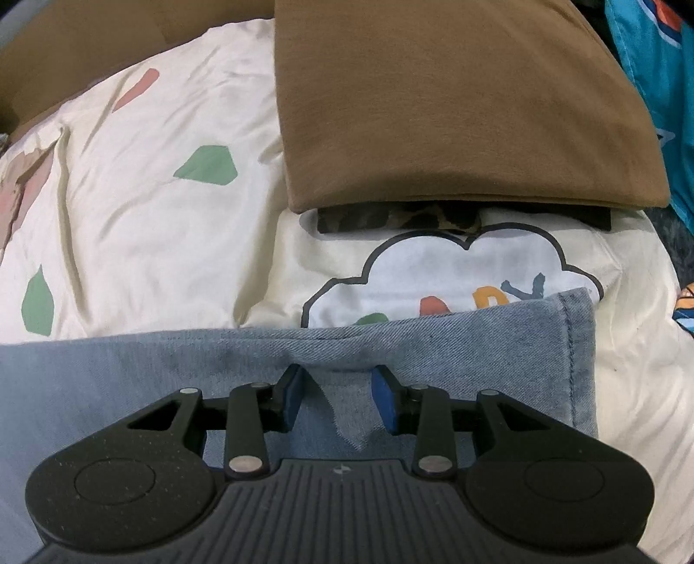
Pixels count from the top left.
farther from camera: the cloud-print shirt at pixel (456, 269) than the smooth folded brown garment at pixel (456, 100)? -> Yep
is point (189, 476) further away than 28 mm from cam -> Yep
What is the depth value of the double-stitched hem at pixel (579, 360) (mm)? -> 132 mm
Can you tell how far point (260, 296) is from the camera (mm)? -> 171 mm
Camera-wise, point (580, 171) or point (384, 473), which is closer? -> Point (384, 473)
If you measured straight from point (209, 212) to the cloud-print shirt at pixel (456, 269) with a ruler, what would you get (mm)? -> 156 mm
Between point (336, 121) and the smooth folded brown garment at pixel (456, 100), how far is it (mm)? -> 62 mm
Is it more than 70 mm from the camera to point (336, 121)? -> Yep
